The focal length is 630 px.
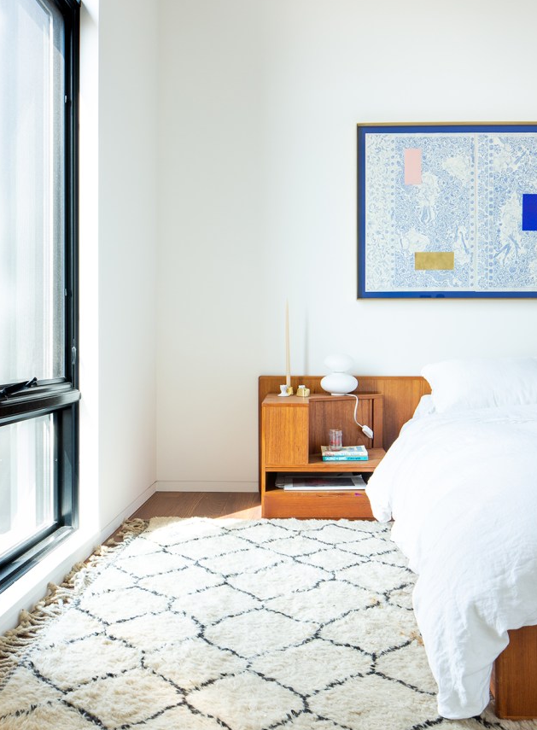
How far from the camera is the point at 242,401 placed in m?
3.59

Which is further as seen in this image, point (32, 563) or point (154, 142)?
point (154, 142)

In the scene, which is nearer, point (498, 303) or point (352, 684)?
point (352, 684)

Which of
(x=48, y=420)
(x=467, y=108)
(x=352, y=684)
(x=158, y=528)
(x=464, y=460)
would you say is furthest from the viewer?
(x=467, y=108)

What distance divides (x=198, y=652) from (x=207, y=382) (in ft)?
6.44

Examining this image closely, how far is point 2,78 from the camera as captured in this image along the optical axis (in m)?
2.02

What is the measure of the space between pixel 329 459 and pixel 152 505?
97 centimetres

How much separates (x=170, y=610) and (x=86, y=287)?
131 centimetres

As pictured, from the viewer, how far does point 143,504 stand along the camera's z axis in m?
3.36

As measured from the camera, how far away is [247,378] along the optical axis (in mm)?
3583

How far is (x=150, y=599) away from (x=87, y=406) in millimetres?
855

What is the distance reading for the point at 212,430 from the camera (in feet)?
11.8

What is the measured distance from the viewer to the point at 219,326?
3.58 meters

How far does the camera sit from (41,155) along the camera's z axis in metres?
2.34

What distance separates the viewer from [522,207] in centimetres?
344

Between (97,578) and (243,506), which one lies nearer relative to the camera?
(97,578)

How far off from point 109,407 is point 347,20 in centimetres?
251

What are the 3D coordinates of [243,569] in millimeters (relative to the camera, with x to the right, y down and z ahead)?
(-93, 766, 2407)

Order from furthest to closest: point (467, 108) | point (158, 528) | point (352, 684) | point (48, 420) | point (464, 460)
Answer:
point (467, 108), point (158, 528), point (48, 420), point (464, 460), point (352, 684)

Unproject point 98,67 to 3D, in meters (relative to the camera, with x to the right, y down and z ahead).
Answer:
(-0.70, -1.22, 2.59)

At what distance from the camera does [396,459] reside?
103 inches

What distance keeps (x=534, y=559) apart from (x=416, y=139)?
8.72 feet

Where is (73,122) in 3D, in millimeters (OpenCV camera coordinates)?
(-791, -986, 2572)
